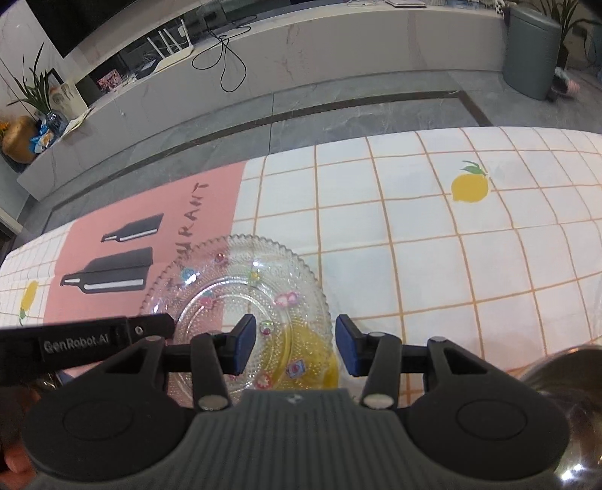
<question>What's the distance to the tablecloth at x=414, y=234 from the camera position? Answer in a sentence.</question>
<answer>The distance from the camera to the tablecloth at x=414, y=234 is 18.2 cm.</answer>
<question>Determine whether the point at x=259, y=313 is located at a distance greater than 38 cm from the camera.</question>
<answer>no</answer>
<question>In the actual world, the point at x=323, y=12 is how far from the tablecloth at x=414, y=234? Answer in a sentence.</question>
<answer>A string stretched from the point at x=323, y=12 to the tablecloth at x=414, y=234 would measure 116.6 cm.</answer>
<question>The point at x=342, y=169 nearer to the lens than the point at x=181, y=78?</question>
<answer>yes</answer>
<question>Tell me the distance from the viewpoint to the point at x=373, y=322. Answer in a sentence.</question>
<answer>The point at x=373, y=322 has a depth from the camera of 16.3 cm.</answer>
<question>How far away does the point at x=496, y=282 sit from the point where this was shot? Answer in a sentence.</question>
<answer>The point at x=496, y=282 is at a depth of 15.0 cm.</answer>
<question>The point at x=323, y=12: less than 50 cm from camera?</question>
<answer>no</answer>
